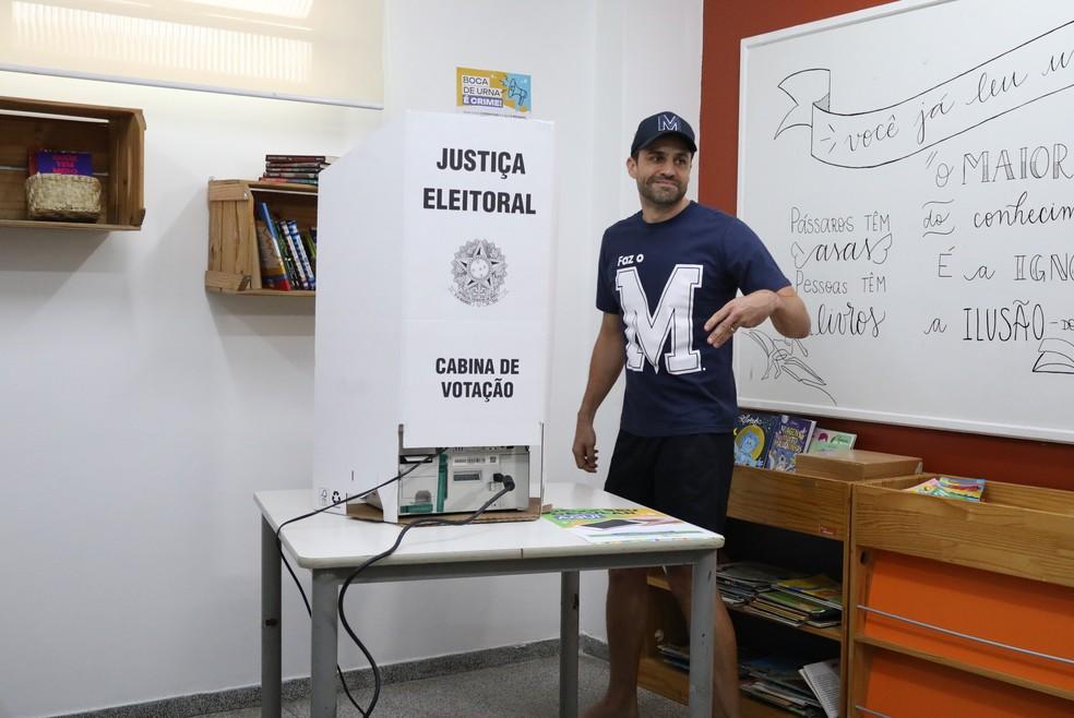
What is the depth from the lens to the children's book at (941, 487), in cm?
271.7
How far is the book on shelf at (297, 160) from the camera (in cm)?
307.0
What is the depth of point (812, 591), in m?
3.029
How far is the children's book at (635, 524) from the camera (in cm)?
209.0
